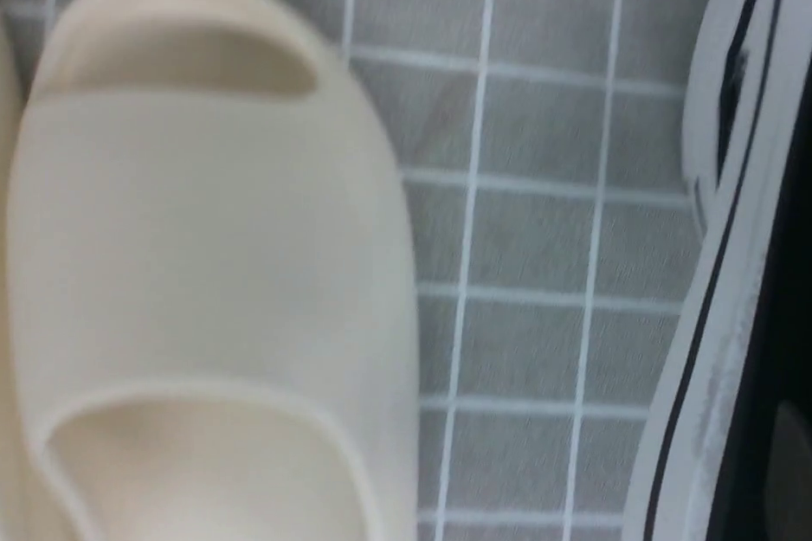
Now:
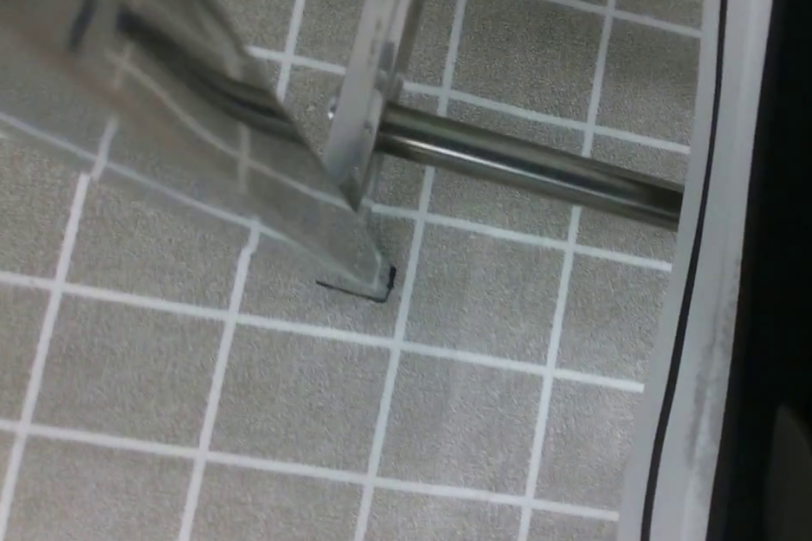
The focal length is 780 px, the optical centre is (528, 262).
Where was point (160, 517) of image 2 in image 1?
out of view
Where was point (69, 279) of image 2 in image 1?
out of view
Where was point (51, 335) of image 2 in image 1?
out of view
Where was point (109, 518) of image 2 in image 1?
out of view
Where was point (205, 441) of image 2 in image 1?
out of view
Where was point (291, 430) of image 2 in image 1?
out of view
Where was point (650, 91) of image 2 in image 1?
out of view
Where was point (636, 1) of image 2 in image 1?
out of view
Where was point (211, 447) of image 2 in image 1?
out of view
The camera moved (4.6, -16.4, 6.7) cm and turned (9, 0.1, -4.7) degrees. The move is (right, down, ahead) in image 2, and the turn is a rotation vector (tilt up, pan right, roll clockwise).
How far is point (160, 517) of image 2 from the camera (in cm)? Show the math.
In image 1: out of view, so can't triangulate
Depth ≈ 22.5 cm
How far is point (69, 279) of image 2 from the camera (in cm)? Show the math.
In image 1: out of view, so can't triangulate
Depth ≈ 22.8 cm
